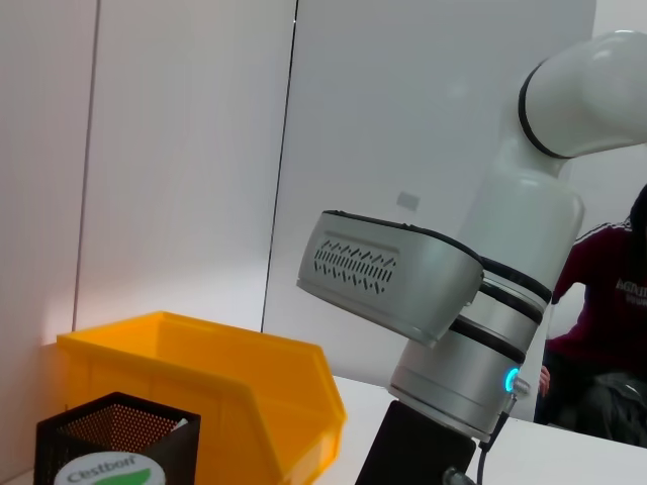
Prompt: Looking at this photo, is point (306, 239) or point (49, 354) farther from where the picture was taken?
Response: point (306, 239)

Prompt: If you measured from the camera, would point (241, 137) or point (176, 81) be closer?
Response: point (176, 81)

Prompt: Can you tell how far point (84, 154) is from the camera in centimetres? Just the number.
Response: 53.3

Prompt: Distance from point (176, 81) to point (81, 267) in centimetres? Just the number.
Response: 22.2

